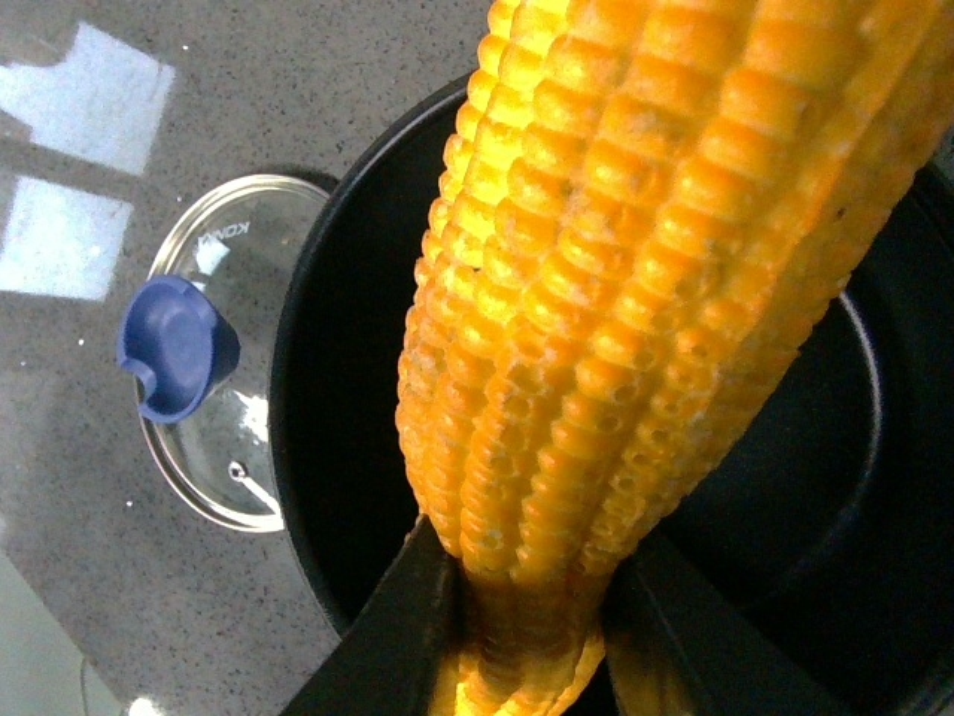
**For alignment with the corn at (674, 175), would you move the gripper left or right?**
Right

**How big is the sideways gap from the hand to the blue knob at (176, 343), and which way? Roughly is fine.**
Left 13 cm

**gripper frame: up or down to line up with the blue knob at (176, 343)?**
Down

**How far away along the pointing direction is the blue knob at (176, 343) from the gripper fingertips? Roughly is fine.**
13 cm

